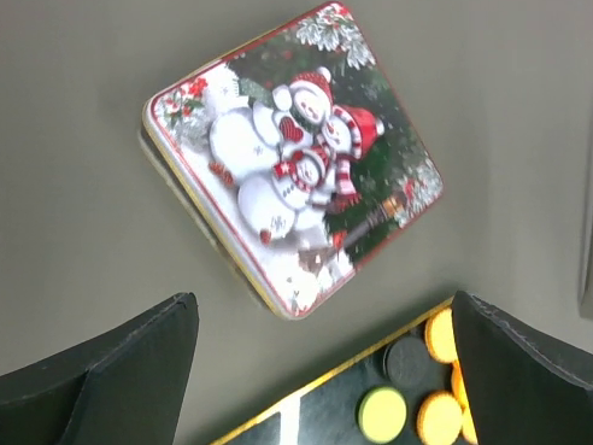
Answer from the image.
Q1. What's the distance to the spot at (42, 42) from the camera position?
A. 1016 millimetres
B. 569 millimetres
C. 318 millimetres
A1. C

Q2. Compared with the spot at (533, 189), is the spot at (205, 431) farther from the camera?
A. Yes
B. No
A2. B

Q3. What's the camera depth reading for the spot at (233, 63)?
A. 514 millimetres
B. 871 millimetres
C. 303 millimetres
A3. C

Q4. 900 millimetres — is the spot at (381, 12) closer than that to the camera?
A. Yes
B. No
A4. A

Q5. The spot at (533, 189) from the spot at (381, 12), distance?
A. 245 millimetres
B. 640 millimetres
C. 396 millimetres
A5. A

Q6. distance camera the spot at (93, 167)
A. 324 millimetres
B. 147 millimetres
A6. A

